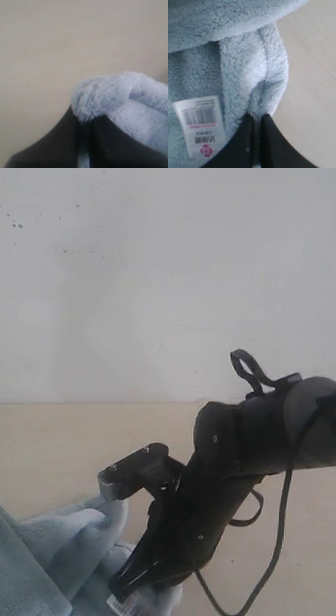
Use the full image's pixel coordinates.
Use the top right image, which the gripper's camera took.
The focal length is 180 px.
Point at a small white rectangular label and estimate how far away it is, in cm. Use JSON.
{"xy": [202, 124], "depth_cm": 12.6}
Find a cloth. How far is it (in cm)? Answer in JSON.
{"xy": [265, 73], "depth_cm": 11.9}
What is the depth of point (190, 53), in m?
0.124
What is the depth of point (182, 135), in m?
0.127
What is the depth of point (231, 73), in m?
0.117
